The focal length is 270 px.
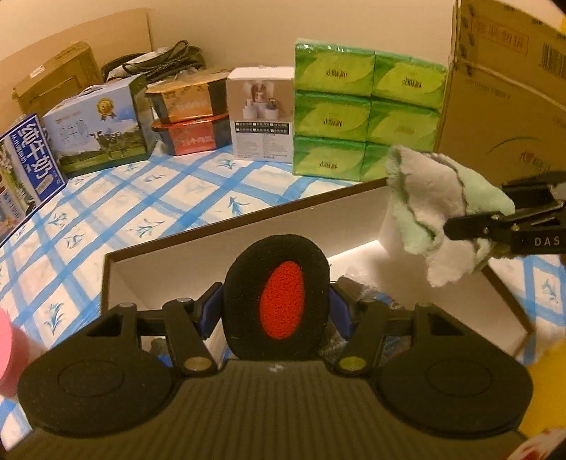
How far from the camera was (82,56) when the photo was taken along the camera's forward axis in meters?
0.771

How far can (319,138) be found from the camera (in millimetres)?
457

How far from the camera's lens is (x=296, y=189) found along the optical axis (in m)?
0.464

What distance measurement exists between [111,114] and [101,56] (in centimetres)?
101.1

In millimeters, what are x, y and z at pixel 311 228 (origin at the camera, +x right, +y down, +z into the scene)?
(40, 4, 300)

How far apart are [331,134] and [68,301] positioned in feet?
1.721

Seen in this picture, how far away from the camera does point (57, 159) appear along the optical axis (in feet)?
1.681

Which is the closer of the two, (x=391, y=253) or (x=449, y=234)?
(x=449, y=234)

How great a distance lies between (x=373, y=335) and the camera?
72 mm

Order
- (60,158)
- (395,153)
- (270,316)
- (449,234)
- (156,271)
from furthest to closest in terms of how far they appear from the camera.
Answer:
(60,158)
(156,271)
(395,153)
(449,234)
(270,316)

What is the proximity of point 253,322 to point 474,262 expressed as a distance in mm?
179

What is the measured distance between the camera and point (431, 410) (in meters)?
0.037

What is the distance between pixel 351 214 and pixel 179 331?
0.269m

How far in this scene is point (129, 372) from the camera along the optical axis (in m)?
0.049

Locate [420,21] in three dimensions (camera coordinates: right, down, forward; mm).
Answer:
(480, -676, 578)

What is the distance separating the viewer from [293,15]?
803 millimetres

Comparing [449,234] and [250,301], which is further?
[449,234]

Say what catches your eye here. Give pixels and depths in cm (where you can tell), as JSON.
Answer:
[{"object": "tall cardboard box", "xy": [506, 106]}, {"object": "white carton", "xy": [263, 116], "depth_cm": 48.3}, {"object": "blue checked sheet", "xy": [141, 205], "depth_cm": 45.9}, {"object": "open box", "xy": [177, 269], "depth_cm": 26.4}]
